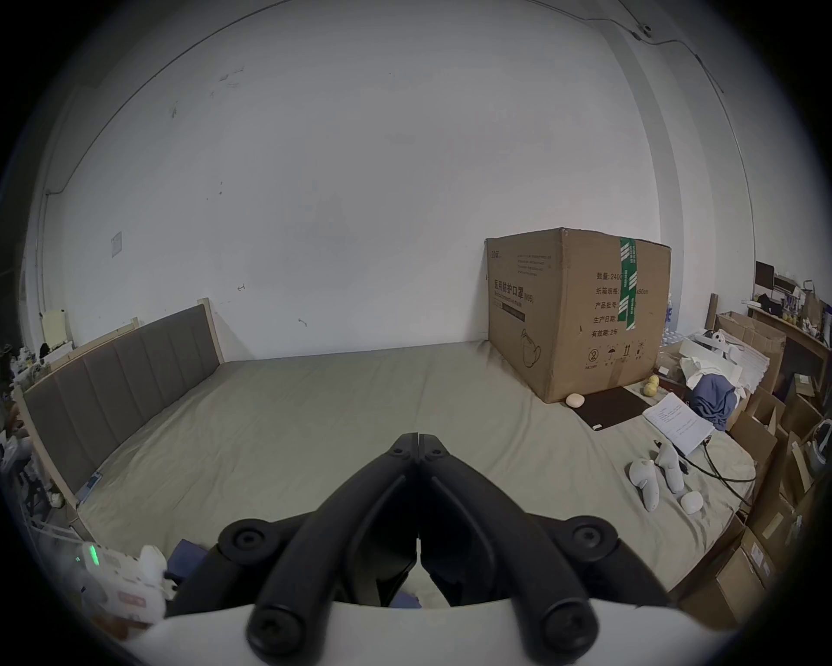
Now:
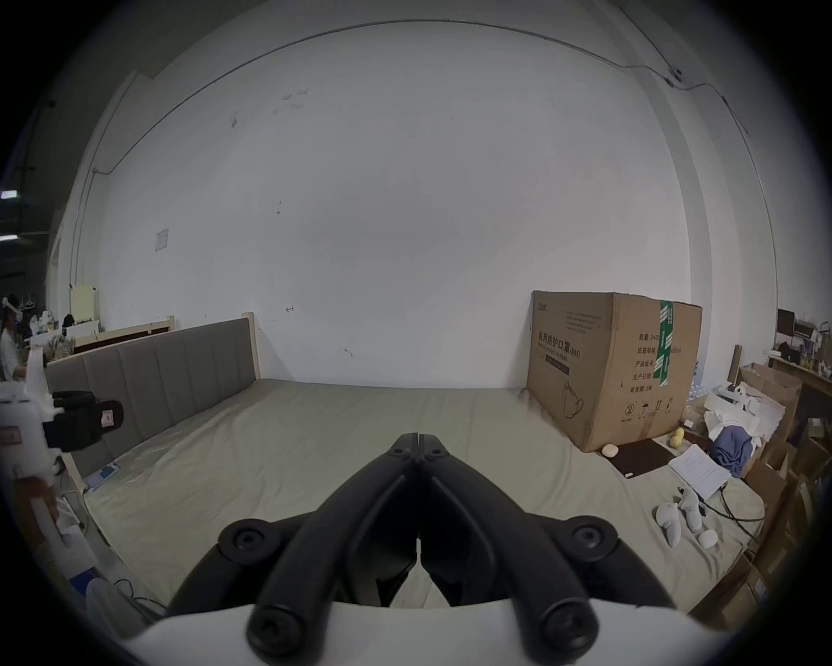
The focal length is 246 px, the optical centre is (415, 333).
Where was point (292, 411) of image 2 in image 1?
[251, 389]
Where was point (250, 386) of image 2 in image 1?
[214, 371]
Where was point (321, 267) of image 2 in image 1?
[265, 240]
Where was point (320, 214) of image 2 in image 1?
[260, 188]
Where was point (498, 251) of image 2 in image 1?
[444, 201]
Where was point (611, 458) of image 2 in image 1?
[577, 408]
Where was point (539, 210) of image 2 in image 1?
[486, 156]
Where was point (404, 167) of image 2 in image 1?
[340, 128]
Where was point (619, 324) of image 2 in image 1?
[571, 262]
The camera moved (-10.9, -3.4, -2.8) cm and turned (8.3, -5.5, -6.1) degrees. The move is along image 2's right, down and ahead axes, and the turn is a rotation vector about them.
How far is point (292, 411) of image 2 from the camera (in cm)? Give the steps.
Match in image 1: (251, 389)
Lens distortion: too large to triangulate
Estimated depth ≈ 87.7 cm
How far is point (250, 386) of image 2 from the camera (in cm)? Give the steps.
Match in image 1: (214, 371)
Lens distortion: too large to triangulate
Estimated depth ≈ 111.8 cm
